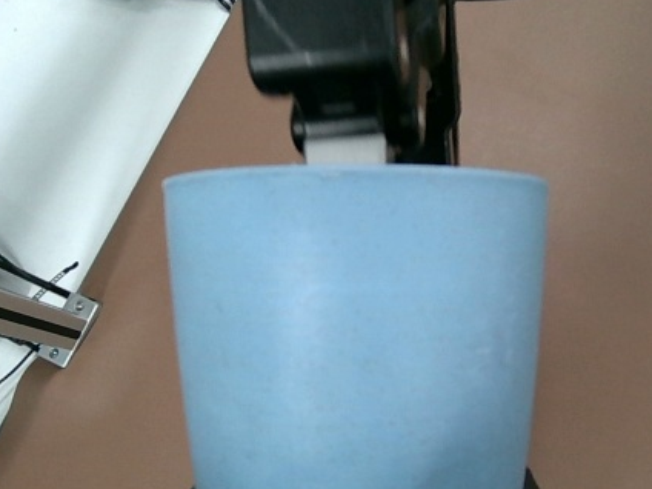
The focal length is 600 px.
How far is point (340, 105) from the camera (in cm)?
10.6
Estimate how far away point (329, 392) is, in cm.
9.5
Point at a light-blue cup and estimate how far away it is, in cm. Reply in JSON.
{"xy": [359, 303], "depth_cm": 9.2}
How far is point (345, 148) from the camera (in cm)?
10.9
